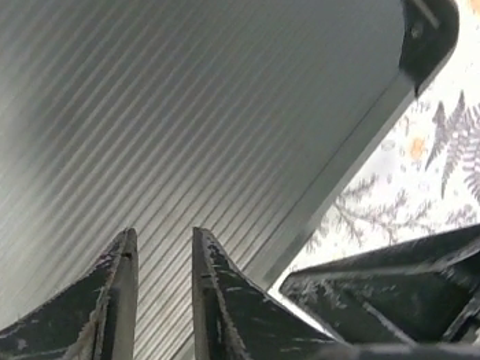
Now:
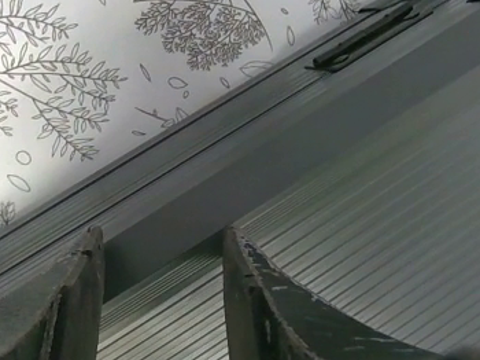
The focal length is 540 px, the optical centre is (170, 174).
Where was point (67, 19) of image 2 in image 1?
out of view
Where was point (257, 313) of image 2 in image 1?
on the gripper
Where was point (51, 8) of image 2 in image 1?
out of view
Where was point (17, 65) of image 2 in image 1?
out of view
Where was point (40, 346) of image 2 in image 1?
on the gripper
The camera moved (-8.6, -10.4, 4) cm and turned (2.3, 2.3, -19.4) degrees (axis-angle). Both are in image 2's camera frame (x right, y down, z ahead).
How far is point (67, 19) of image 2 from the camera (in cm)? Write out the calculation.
In image 1: out of view, so can't triangulate
Depth ≈ 22.2 cm
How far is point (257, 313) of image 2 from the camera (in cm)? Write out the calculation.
In image 1: it moves with the camera, so can't triangulate
Depth ≈ 9.1 cm
